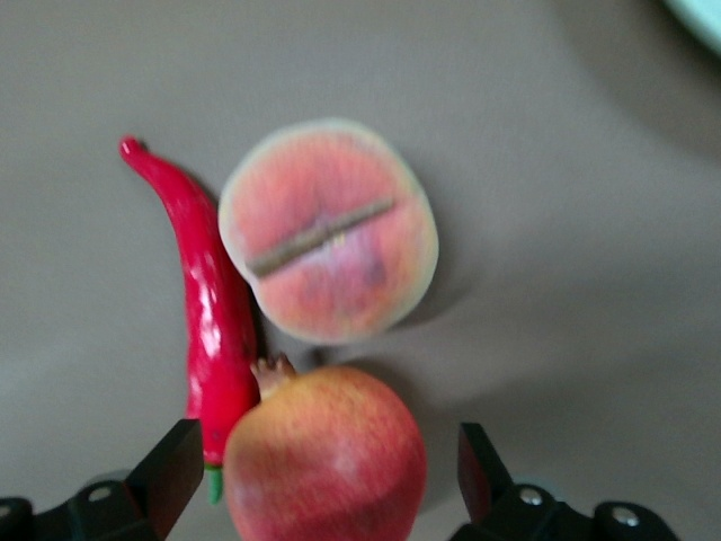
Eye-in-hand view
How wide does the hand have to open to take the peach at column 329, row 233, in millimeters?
70

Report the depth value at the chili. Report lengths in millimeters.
197

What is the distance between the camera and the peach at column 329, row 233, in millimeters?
147

